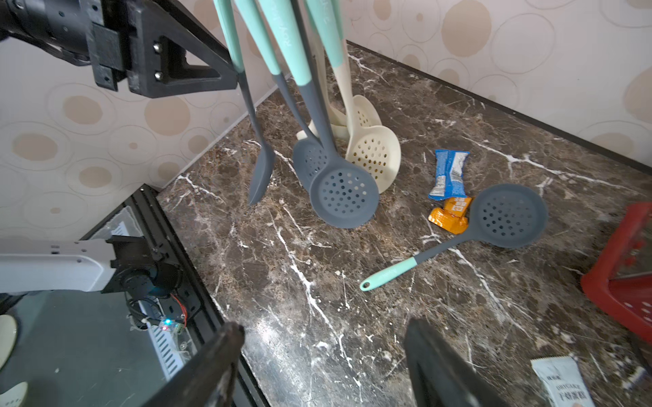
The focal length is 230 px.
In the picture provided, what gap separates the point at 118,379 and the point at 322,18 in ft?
2.161

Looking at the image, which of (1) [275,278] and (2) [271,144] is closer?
(1) [275,278]

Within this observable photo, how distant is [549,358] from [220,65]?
1.747ft

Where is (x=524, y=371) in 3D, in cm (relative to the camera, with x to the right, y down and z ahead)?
(28.3, 22.4, 32.3)

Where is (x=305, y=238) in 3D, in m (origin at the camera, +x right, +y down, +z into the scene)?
(-0.040, 0.071, 0.477)

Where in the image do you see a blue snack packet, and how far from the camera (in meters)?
(448, 174), 0.437 meters

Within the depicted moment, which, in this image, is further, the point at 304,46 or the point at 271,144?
the point at 271,144

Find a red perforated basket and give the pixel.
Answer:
[621, 282]

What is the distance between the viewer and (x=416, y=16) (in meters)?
0.547

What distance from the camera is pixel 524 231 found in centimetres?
37.3

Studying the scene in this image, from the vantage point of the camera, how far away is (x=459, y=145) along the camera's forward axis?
19.19 inches

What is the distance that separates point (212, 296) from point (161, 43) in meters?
0.429

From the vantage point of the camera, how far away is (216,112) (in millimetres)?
682

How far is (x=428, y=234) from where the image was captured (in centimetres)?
42.7

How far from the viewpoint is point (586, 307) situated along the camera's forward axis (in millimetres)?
336

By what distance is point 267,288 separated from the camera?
45.2cm

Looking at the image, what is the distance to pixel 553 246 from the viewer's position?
37.7cm

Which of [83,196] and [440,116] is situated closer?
[440,116]

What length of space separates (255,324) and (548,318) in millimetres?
478

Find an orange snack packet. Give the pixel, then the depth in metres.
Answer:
[449, 215], 0.421 metres
